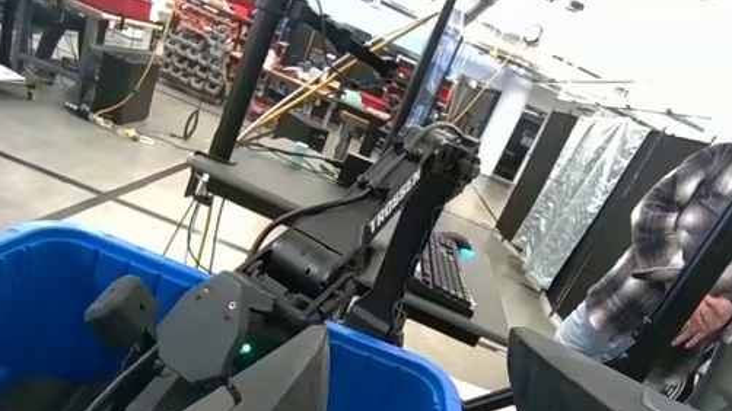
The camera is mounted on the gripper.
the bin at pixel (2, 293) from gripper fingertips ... 43.4 cm
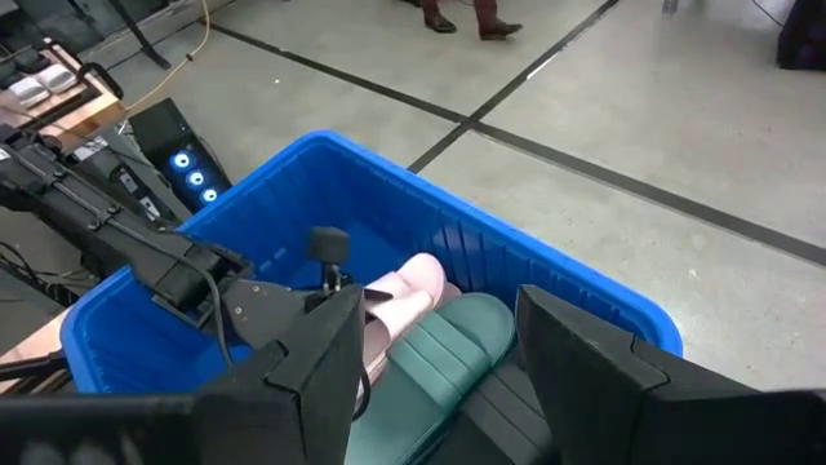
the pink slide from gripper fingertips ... 42.1 cm
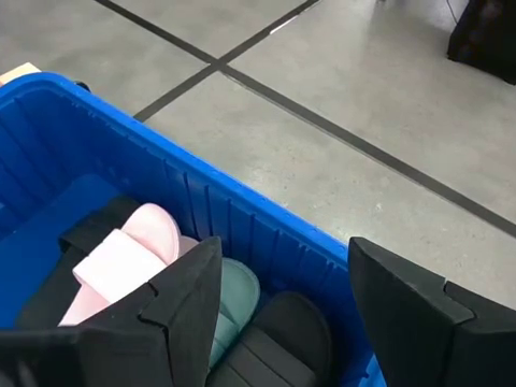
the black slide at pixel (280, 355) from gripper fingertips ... 28.3 cm
